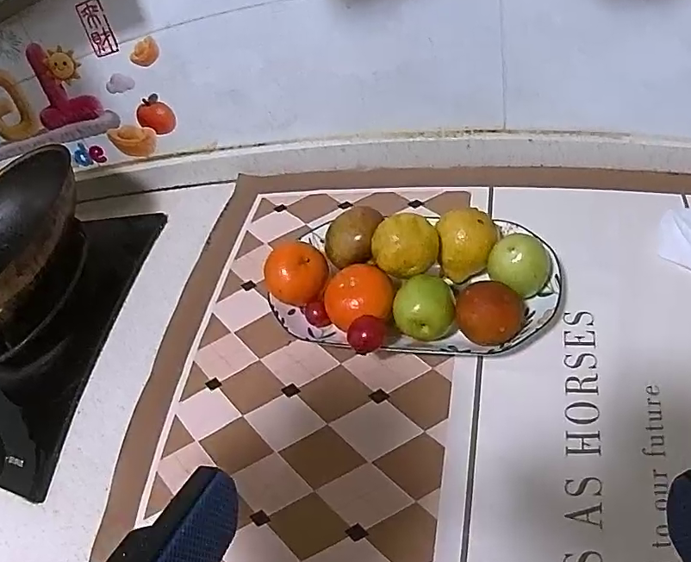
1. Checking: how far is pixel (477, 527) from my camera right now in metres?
0.357 m
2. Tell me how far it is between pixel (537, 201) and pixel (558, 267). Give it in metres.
0.127 m
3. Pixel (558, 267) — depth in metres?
0.458 m
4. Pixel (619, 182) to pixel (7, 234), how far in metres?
0.814 m
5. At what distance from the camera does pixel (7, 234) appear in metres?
0.660 m
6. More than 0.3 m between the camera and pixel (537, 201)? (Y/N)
Y
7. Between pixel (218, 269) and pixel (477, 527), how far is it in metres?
0.400 m
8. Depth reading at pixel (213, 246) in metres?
0.635 m
